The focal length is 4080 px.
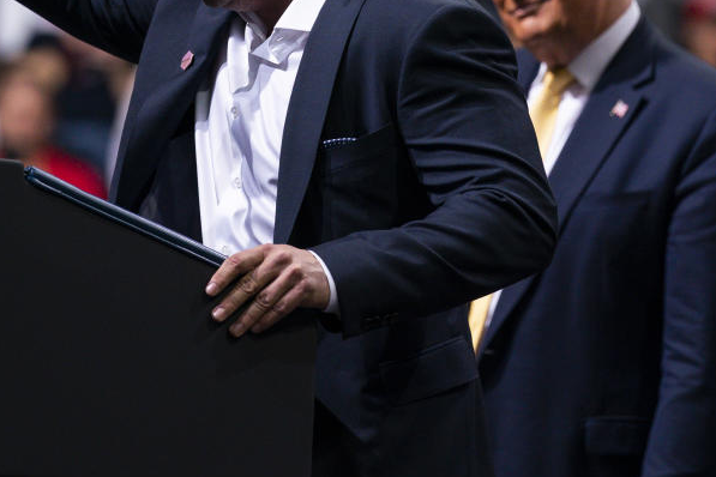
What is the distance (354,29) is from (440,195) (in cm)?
31

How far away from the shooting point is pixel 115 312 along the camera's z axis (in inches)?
173

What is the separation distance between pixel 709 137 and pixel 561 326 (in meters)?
0.39

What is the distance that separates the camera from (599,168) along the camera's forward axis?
663 cm

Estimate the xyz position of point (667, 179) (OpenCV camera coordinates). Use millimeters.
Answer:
(495, -95, 6549)

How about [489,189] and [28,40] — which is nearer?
[489,189]

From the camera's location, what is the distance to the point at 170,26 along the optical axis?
5.72 metres

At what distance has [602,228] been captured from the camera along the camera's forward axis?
6534mm

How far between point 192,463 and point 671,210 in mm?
2247

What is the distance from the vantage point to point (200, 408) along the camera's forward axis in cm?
448

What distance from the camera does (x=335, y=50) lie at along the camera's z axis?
203 inches

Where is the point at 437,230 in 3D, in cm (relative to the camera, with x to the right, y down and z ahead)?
(9, -1, 476)

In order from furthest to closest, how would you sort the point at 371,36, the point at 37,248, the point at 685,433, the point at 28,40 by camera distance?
the point at 28,40
the point at 685,433
the point at 371,36
the point at 37,248

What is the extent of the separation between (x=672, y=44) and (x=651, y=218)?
51 centimetres

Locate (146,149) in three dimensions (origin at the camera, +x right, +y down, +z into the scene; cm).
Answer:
(-28, -12, 548)

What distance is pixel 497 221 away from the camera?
481cm

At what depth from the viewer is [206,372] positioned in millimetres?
4487

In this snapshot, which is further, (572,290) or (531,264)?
(572,290)

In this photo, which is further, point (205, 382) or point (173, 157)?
point (173, 157)

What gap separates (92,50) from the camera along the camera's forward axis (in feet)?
50.7

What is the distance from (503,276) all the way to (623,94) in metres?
1.93

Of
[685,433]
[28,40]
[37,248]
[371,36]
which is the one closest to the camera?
[37,248]

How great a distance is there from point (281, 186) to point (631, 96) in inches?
68.3
